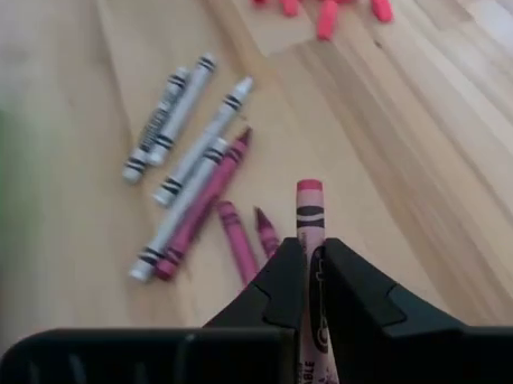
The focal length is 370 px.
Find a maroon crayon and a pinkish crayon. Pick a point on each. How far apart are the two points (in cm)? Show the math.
Maroon crayon: at (244, 255), depth: about 16.7 cm
Pinkish crayon: at (187, 232), depth: about 17.4 cm
Gap in the image plane: about 3.0 cm
Depth gap = 17.4 - 16.7 = 0.7 cm
Straight-line distance = sqrt(gap in the image plane^2 + depth gap^2) = sqrt(3.0^2 + 0.7^2) = 3.1 cm
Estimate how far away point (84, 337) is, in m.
0.035
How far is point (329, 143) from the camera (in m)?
0.199
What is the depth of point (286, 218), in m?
0.180
